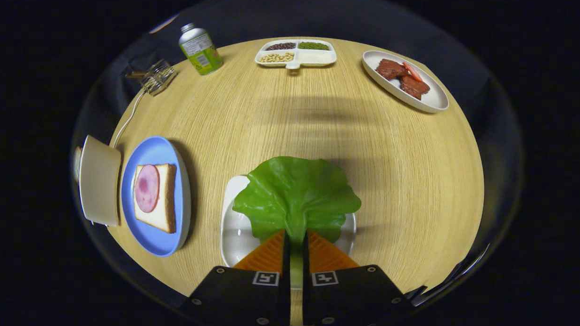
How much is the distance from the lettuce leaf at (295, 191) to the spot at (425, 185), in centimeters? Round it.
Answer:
roughly 18 cm
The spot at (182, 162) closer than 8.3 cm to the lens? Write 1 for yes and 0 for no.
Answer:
0
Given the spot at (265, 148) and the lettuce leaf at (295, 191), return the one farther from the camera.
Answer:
the spot at (265, 148)
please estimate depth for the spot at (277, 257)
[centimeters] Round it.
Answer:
roughly 9 cm
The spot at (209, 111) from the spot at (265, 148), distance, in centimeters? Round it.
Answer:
roughly 14 cm
